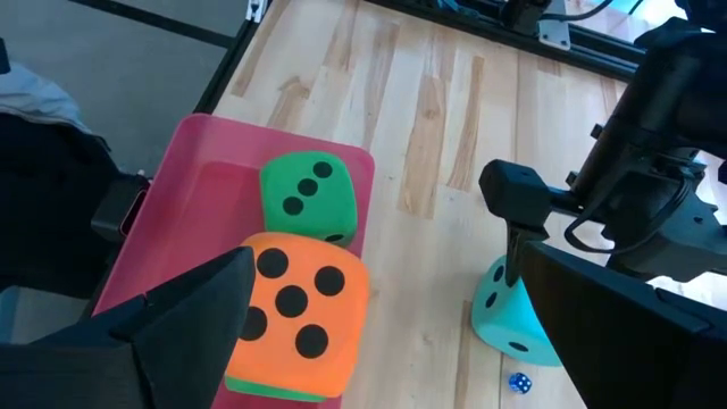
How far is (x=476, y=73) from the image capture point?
0.530 meters

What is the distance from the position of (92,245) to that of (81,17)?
1422mm

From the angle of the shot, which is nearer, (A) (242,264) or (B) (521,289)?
(A) (242,264)

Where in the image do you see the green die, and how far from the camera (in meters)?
(309,198), 0.310 meters

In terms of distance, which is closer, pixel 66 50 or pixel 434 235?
pixel 434 235

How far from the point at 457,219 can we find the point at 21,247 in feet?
1.862

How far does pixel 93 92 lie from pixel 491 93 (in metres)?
1.396

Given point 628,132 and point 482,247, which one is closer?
point 628,132

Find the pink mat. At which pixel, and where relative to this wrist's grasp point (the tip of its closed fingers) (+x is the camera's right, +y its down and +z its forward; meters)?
(187, 198), offset (-0.186, -0.023, 0.264)

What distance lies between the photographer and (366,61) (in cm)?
50.1

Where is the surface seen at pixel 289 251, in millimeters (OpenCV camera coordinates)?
(-40, 27, 207)

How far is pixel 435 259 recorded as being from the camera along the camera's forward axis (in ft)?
1.300

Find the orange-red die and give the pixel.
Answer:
(298,316)

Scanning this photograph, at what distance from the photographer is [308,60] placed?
19.05 inches

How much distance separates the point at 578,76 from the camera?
1.861ft

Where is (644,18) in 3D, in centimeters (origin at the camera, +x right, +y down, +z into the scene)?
(50.7, -33.0, 65.7)

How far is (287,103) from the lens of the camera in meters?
0.450

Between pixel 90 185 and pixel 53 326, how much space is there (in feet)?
2.473

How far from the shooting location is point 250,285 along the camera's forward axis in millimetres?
104

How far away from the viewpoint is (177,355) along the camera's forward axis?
70 millimetres
